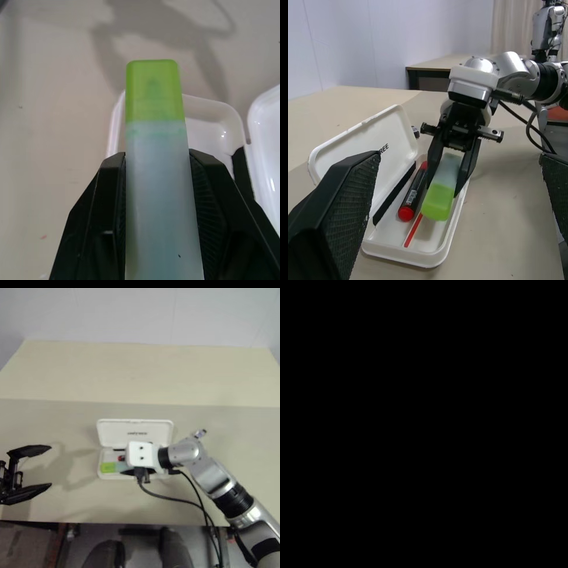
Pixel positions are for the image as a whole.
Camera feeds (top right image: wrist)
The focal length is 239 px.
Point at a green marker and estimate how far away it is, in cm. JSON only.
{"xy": [440, 194], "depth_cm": 24.6}
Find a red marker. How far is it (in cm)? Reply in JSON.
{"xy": [413, 191], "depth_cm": 28.4}
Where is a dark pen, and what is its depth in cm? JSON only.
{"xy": [393, 193], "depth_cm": 29.0}
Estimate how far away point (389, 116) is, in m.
0.291
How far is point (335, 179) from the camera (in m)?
0.068
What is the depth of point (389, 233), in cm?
24.7
